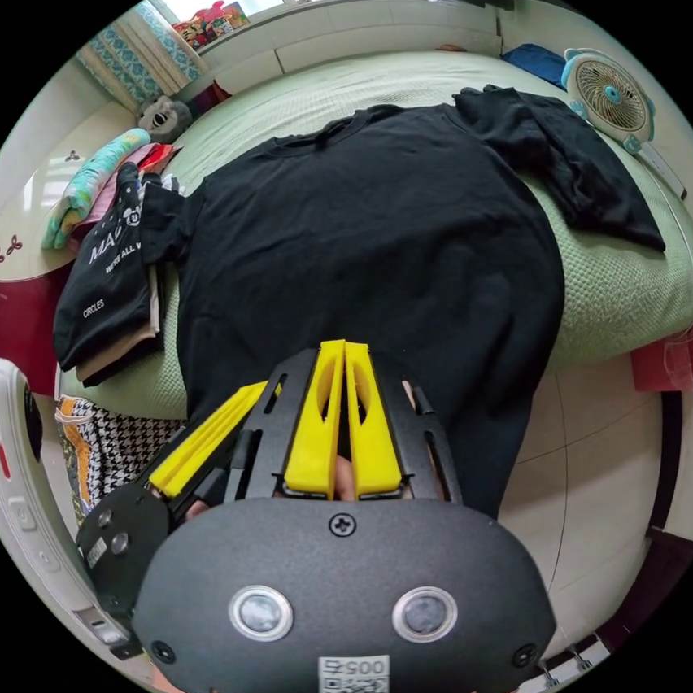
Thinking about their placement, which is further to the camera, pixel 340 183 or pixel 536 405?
pixel 536 405

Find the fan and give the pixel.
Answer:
(609, 95)

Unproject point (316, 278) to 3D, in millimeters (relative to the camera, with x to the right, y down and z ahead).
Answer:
(-34, -76, 248)

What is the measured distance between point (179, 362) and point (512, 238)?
0.47 m

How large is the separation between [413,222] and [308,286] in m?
0.14

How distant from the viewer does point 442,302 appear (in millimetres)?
202

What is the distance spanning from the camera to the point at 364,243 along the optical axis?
0.24 metres

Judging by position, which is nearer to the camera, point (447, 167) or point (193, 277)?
point (447, 167)

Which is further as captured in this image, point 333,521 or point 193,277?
point 193,277

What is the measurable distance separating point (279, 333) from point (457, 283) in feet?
0.65

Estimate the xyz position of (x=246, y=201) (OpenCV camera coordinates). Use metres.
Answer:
(-0.172, -0.247, 0.321)

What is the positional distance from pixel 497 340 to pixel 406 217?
165 millimetres

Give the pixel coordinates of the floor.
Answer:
[585, 461]

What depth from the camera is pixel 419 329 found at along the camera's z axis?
0.20 metres

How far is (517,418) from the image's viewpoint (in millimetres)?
171

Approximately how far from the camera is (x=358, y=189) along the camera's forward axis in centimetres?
26.7

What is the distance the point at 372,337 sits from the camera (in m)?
0.22

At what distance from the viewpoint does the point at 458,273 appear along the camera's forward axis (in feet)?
0.66

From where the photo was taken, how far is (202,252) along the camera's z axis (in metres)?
0.32
